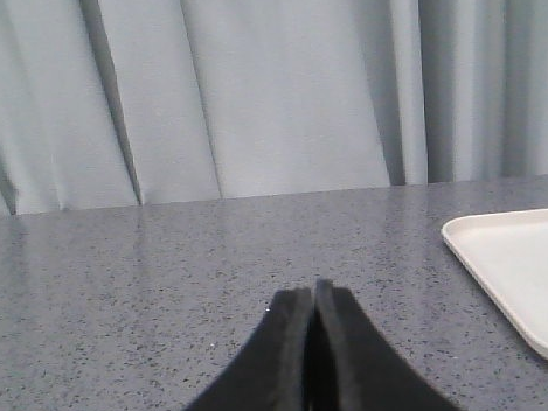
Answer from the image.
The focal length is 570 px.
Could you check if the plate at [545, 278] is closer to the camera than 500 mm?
yes
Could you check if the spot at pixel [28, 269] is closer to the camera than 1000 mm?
yes
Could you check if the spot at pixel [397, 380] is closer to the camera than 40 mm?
no
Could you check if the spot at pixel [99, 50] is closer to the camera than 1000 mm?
yes
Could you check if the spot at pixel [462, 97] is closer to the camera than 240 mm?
no
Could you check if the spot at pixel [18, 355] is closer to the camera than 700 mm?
yes
